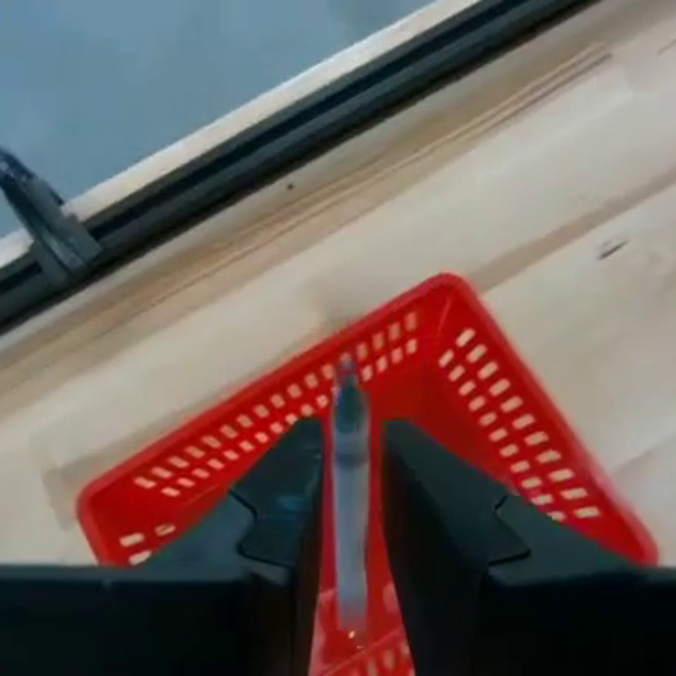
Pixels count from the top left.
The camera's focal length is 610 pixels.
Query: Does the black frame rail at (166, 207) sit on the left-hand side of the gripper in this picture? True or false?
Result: True
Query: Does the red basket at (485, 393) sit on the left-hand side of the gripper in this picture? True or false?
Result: False
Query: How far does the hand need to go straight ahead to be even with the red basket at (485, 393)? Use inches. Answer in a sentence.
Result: Moving straight along its axis, the tool tip reaches the level of the red basket at (485, 393) after 4.2 inches.
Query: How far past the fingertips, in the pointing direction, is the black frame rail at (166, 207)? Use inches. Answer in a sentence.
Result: To be level with the black frame rail at (166, 207), the gripper must still advance 7.2 inches.
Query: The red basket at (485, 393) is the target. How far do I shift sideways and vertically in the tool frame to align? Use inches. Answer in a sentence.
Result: The gripper should go 2.2 inches to the right and 1.5 inches down.
